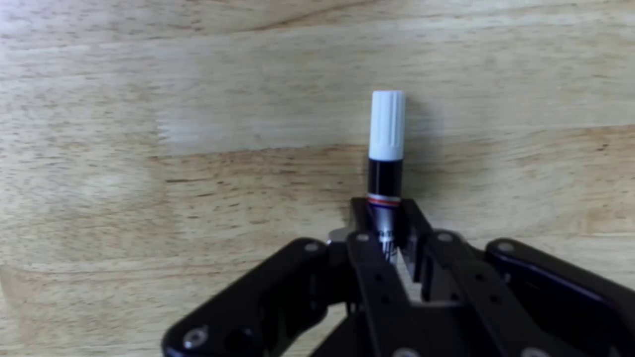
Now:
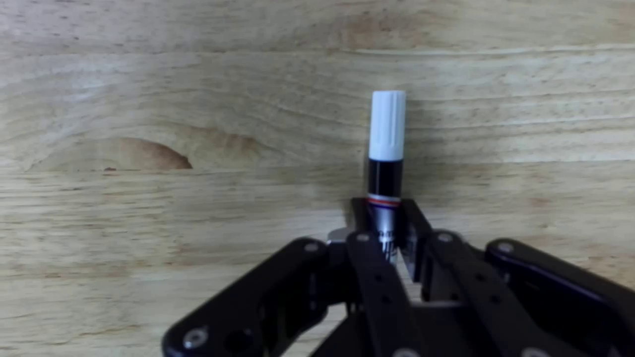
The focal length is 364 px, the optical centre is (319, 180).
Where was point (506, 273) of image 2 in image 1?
on the gripper
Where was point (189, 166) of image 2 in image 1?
hidden
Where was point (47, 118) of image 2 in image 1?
hidden
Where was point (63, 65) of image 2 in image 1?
hidden
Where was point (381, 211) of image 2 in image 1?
moved
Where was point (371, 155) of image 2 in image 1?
moved
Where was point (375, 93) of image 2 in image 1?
moved
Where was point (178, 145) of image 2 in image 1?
hidden
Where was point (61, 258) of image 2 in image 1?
out of view
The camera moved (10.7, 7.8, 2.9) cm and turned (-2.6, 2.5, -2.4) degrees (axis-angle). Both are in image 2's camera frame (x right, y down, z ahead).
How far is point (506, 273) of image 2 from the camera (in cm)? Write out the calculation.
Same point in image 1: it moves with the camera, so can't triangulate
Depth ≈ 11.5 cm
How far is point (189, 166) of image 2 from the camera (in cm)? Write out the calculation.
Same point in image 1: hidden, so can't triangulate
Depth ≈ 16.9 cm
